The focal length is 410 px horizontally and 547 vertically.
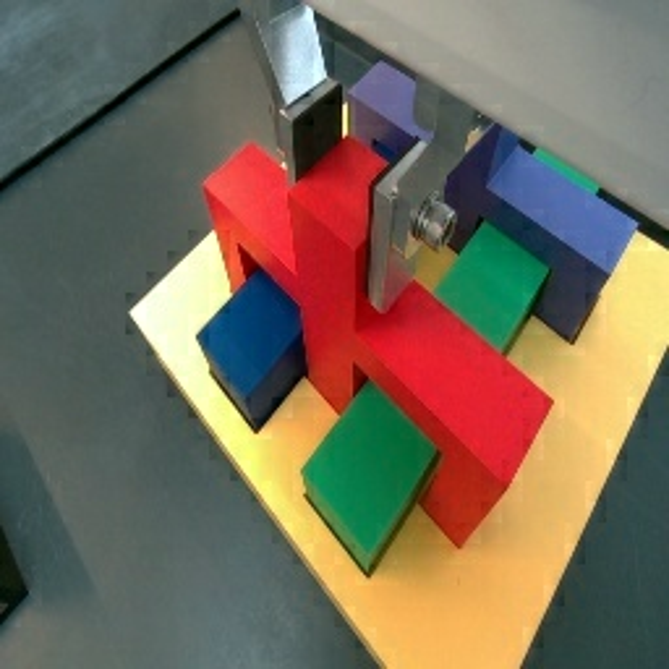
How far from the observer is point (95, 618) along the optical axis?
0.222m

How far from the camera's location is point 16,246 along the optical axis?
1.104 ft

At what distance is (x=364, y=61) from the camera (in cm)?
40.7

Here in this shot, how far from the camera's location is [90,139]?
386 millimetres

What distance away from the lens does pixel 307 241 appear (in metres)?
0.139

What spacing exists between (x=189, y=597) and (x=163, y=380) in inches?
4.25

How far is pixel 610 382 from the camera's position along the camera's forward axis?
202mm

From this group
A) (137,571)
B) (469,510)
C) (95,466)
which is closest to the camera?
(469,510)

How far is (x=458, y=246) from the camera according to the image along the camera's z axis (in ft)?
0.777

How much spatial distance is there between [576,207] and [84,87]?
0.424 metres

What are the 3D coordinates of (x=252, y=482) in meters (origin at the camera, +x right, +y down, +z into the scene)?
(-0.036, 0.053, 0.194)

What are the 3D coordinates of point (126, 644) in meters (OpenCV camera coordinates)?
(-0.107, 0.125, 0.217)

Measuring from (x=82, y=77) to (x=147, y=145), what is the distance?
0.085 m

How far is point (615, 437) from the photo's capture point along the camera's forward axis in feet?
0.625

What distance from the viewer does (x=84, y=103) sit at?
38.8 cm

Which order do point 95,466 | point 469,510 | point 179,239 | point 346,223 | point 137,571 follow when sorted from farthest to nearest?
point 179,239 → point 95,466 → point 137,571 → point 469,510 → point 346,223

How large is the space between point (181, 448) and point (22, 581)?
3.95 inches

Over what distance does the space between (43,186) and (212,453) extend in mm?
264

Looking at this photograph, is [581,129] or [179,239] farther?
[179,239]

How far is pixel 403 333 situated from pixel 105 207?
0.309 m

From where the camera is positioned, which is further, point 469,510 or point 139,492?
point 139,492

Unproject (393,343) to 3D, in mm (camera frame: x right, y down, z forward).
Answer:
(23, 3, 144)

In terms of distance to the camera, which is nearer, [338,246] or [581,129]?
[581,129]
